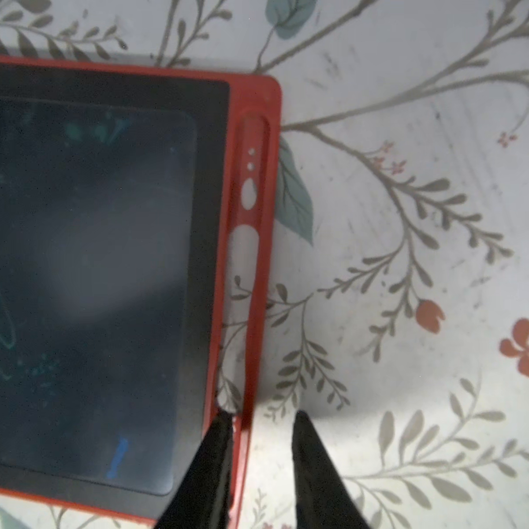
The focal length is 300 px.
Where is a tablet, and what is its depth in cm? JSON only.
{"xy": [49, 182], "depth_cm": 9.6}
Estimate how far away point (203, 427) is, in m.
0.101
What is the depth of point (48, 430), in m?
0.107
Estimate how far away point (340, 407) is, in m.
0.099
